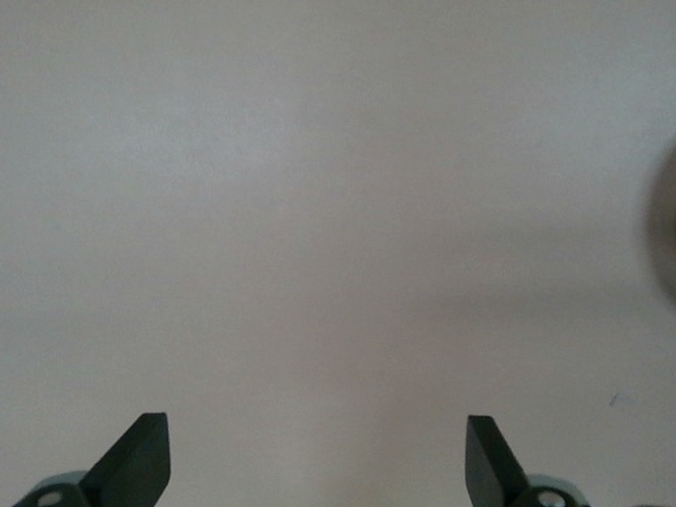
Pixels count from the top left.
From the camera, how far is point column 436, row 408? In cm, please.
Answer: 66.2 centimeters.
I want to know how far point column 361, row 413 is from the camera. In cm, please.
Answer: 67.0 centimeters.
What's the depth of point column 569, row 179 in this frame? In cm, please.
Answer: 60.8 centimeters.
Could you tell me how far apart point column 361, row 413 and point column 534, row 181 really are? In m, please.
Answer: 0.371 meters.
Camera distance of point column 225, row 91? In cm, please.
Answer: 61.8 centimeters.
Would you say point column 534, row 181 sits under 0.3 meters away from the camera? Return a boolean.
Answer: False
